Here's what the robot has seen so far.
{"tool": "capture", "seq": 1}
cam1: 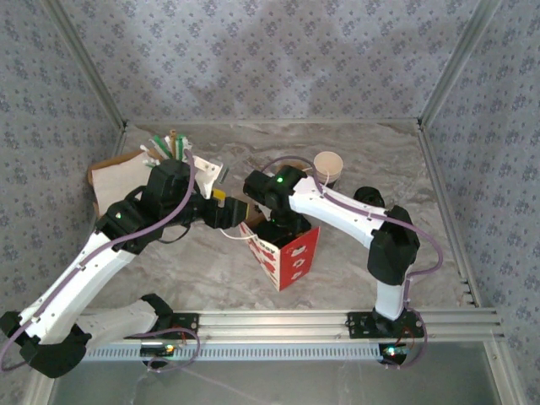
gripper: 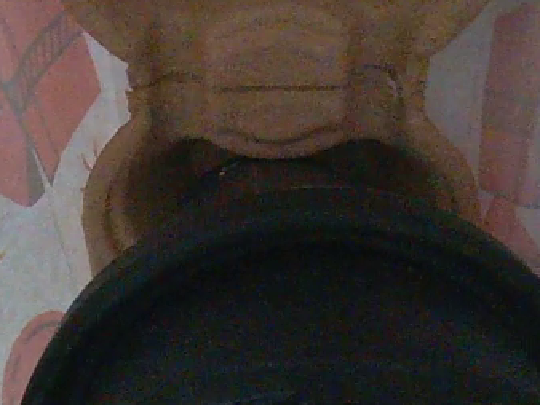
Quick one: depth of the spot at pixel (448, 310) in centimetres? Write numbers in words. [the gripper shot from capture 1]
eight centimetres

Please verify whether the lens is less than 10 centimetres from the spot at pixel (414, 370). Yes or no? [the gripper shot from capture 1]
yes

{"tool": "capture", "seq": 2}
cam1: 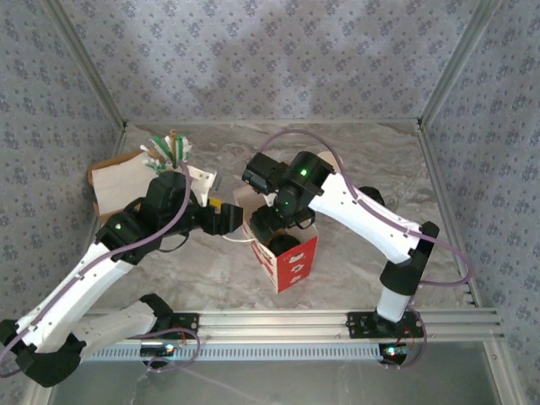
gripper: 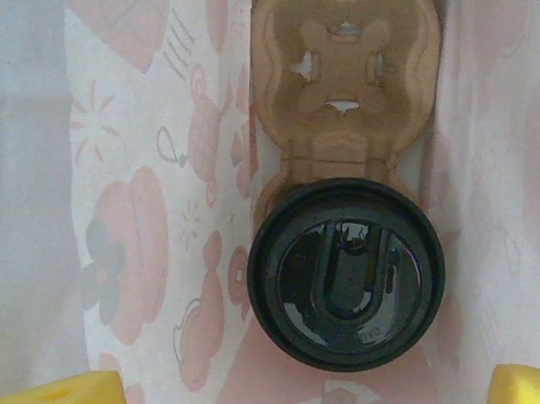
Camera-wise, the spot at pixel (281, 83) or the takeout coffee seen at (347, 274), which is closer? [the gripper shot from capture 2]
the takeout coffee seen at (347, 274)

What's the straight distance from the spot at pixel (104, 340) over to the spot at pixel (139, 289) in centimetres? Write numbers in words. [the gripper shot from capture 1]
one centimetre

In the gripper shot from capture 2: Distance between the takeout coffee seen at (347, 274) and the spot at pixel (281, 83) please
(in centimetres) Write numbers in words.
fourteen centimetres

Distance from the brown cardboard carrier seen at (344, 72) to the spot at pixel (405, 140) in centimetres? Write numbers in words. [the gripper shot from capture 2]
six centimetres

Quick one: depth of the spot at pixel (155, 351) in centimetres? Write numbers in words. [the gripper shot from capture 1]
eight centimetres

